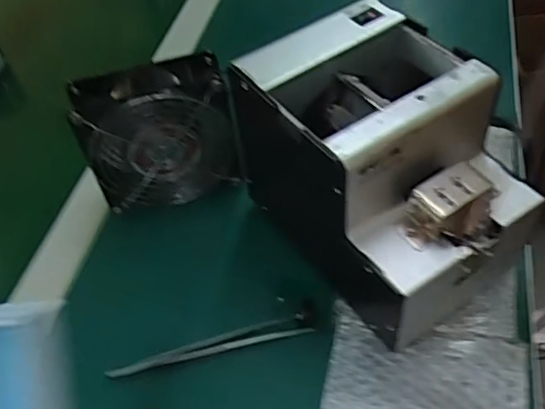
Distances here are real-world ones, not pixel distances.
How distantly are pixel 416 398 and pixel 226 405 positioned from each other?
125mm

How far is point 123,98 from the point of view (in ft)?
1.47

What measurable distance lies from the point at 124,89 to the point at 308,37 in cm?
14.8

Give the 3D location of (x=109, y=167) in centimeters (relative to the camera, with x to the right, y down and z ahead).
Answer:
(-13.2, -3.0, 46.8)

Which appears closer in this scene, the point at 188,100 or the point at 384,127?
the point at 384,127

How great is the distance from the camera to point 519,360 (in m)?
0.39

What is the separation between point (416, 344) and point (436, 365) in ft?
0.06

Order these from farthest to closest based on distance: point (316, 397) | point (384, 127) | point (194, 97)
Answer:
point (194, 97)
point (316, 397)
point (384, 127)

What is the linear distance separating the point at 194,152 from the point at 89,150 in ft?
0.27

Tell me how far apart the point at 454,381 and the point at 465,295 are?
0.222 feet

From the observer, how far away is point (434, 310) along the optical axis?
418 millimetres

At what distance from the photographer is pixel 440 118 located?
0.35 meters

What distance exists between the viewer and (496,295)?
16.63 inches

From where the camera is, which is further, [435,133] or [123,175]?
[123,175]

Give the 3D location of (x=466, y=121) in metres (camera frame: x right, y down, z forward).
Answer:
(0.123, -0.053, 0.365)

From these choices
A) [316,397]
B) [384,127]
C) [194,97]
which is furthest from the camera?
[194,97]

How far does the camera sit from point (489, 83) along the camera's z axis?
14.25 inches

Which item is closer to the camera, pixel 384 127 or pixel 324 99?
pixel 384 127

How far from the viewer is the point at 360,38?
39.7 cm

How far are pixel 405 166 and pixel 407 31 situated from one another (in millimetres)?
110

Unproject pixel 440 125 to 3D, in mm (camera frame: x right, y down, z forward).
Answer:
(102, -48, 351)

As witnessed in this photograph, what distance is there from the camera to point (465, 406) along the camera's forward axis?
0.37 m

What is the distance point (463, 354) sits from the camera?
39.7 cm
